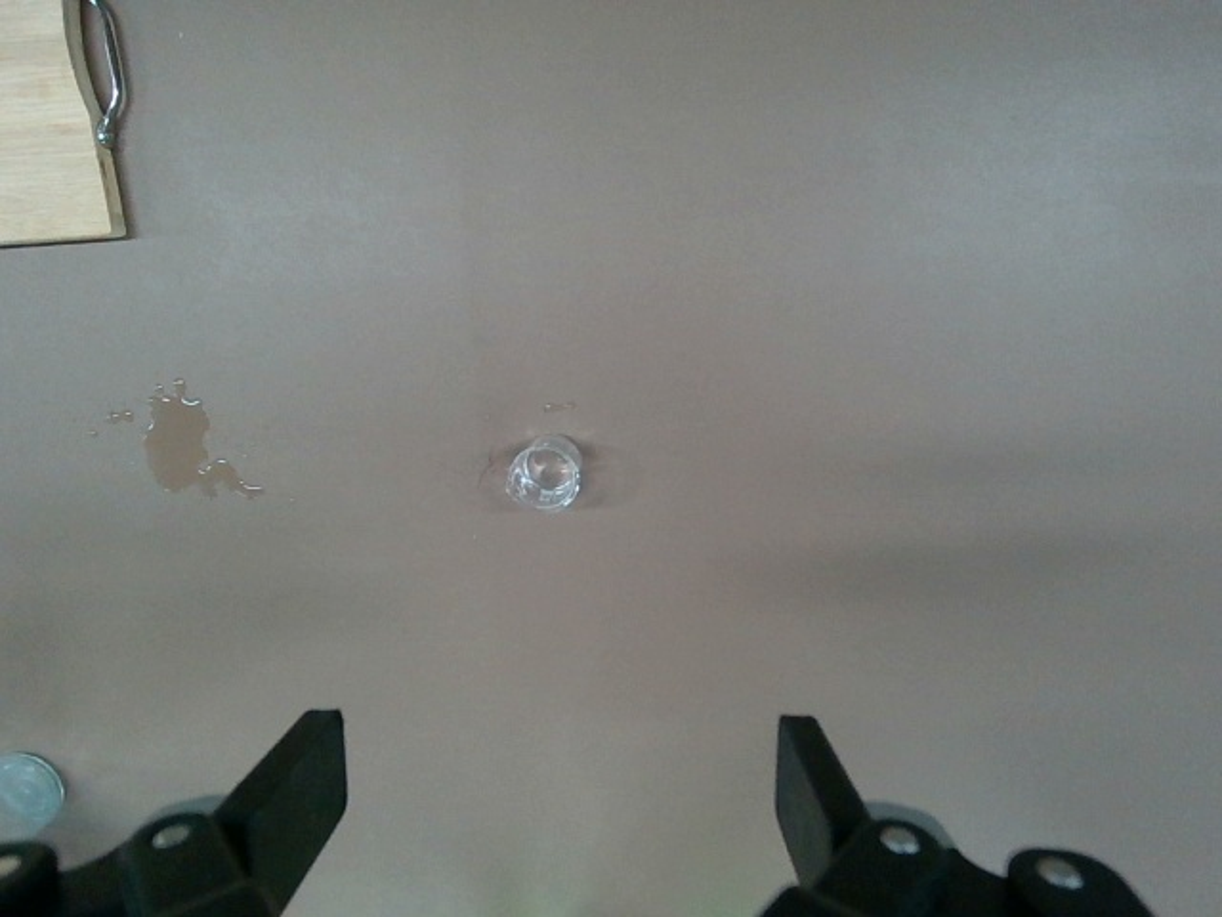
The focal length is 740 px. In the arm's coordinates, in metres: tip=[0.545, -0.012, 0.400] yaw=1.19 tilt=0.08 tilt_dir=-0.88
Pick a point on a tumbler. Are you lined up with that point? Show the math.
Tumbler: at (545, 474)
Where the gripper would land: (615, 443)
Offset right in the image ≈ -0.055 m
Offset up in the image ≈ -0.024 m
Image right, in the arm's axes = (cos(yaw), sin(yaw)) = (cos(1.19), sin(1.19)) = (0.372, 0.928)
Image up, in the arm's axes = (-sin(yaw), cos(yaw)) = (-0.928, 0.372)
Move = offset right × image right + offset up × image up = -0.055 × (0.372, 0.928) + (-0.024) × (-0.928, 0.372) = (0.002, -0.060) m
New position = tip + move = (0.545, -0.012) + (0.002, -0.060) = (0.547, -0.072) m
Length of the move = √(0.002² + (-0.060)²) = 0.060 m
Lined up (within 0.02 m)? 0.060 ≥ 0.02, so no
